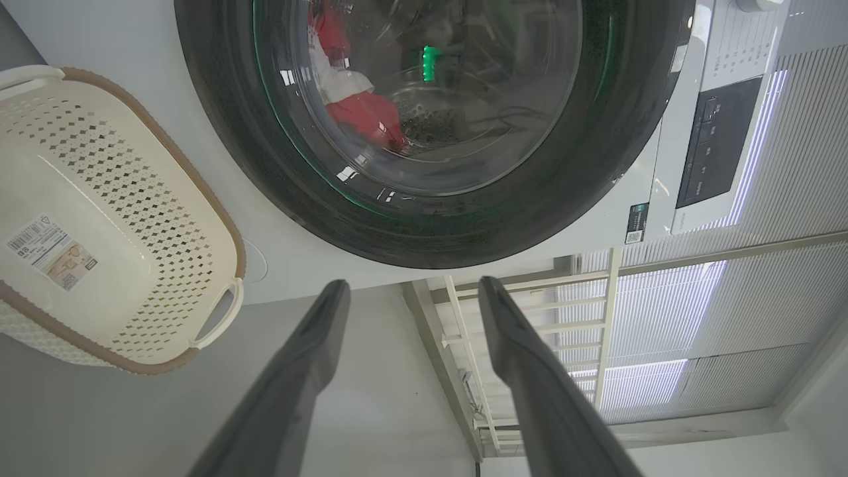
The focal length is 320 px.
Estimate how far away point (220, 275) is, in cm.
46.0
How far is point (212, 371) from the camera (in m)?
0.55
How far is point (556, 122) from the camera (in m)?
0.35
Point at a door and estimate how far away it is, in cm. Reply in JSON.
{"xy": [464, 231], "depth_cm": 42.8}
